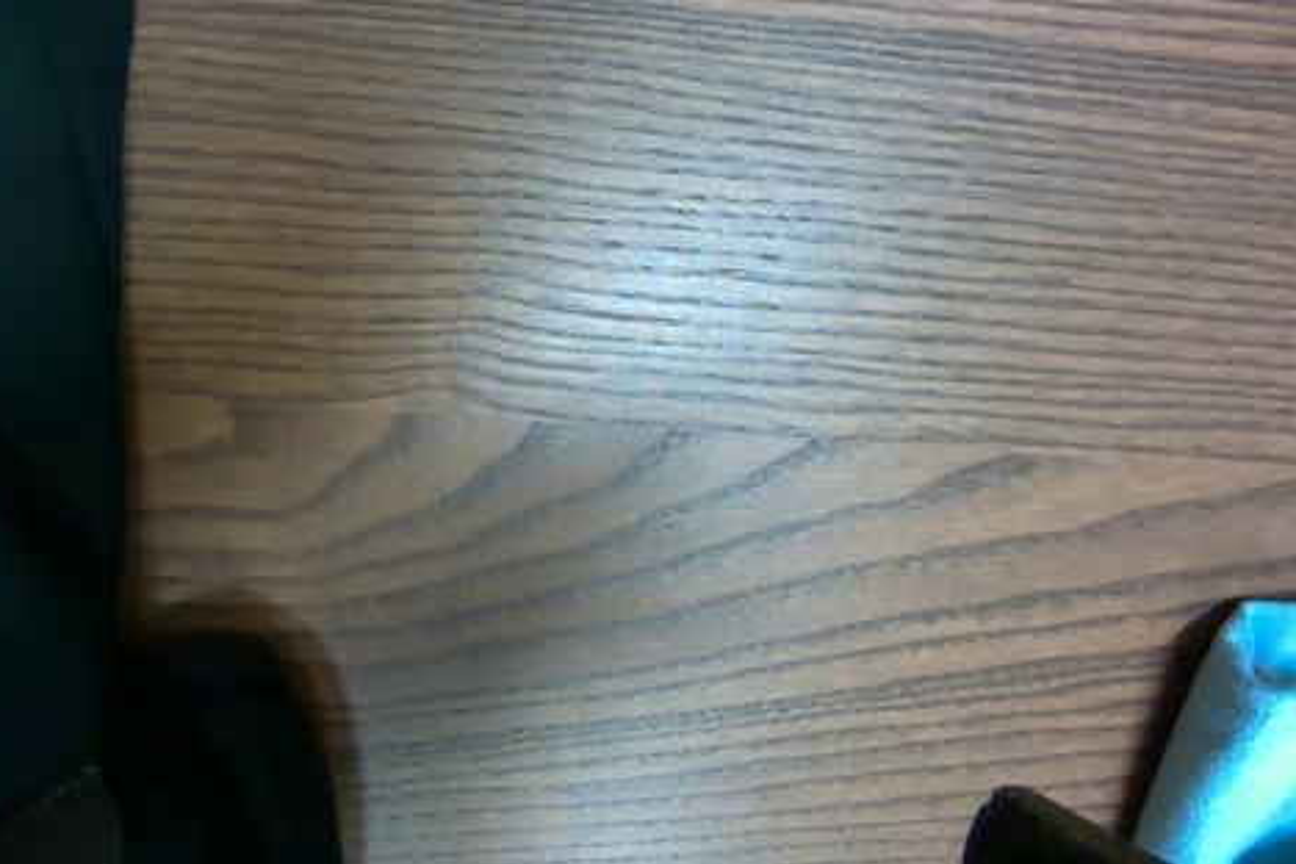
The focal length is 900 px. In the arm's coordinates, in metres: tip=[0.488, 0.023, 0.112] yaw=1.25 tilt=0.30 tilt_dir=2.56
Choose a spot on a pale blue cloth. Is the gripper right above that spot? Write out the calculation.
Pale blue cloth: pixel (1286, 815)
Going straight down, the gripper lands at: (506, 561)
Offset right in the picture ≈ 0.184 m
Offset up in the picture ≈ -0.058 m
Picture right, in the arm's axes = (cos(yaw), sin(yaw)) = (cos(1.25), sin(1.25)) = (0.315, 0.949)
Picture up, in the arm's axes = (-sin(yaw), cos(yaw)) = (-0.949, 0.315)
Move = offset right × picture right + offset up × picture up = 0.184 × (0.315, 0.949) + (-0.058) × (-0.949, 0.315) = (0.113, 0.156) m
Goal = tip + move = (0.488, 0.023) + (0.113, 0.156) = (0.601, 0.179) m
Length of the move = √(0.113² + 0.156²) = 0.193 m
Lined up (within 0.02 m)? 0.193 ≥ 0.02, so no
